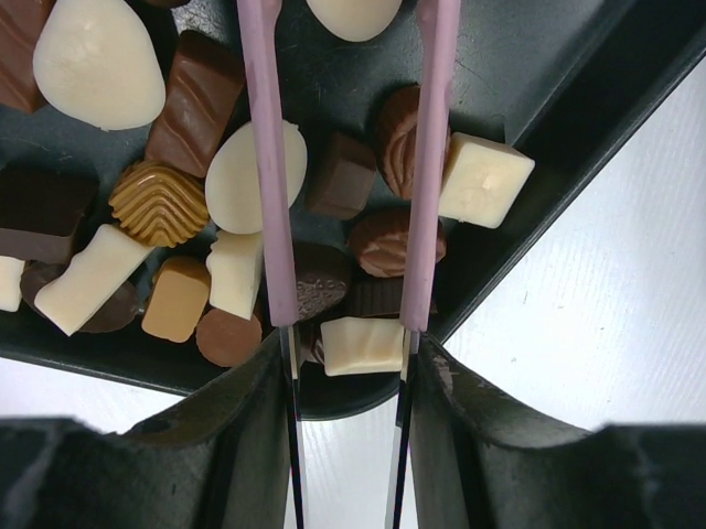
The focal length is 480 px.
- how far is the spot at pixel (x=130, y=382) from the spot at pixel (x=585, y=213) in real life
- 7.5 in
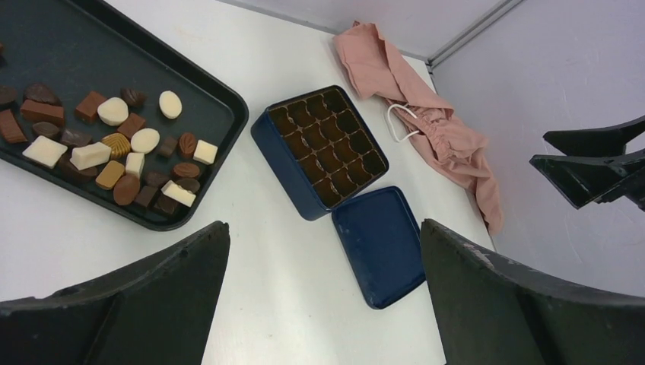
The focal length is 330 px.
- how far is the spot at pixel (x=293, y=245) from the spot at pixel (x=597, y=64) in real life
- 29.1 in
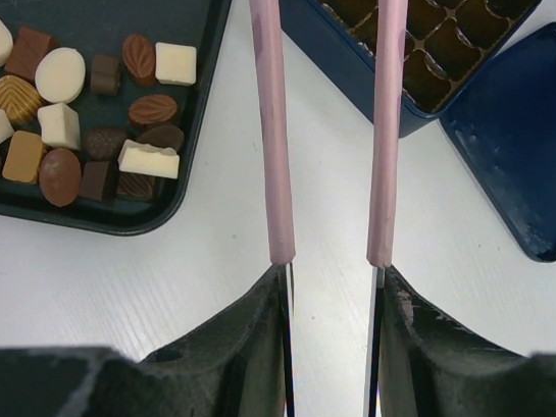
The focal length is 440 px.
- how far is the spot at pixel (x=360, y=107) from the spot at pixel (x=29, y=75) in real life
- 9.2 in
